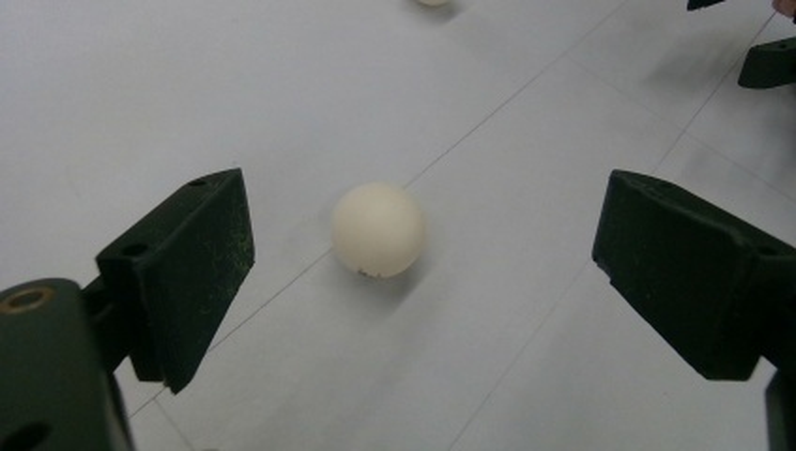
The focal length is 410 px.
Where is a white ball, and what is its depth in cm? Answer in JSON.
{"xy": [376, 220], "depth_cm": 15.7}
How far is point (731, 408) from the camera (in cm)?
17.1
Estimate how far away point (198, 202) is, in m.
0.08
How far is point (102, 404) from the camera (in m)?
0.04
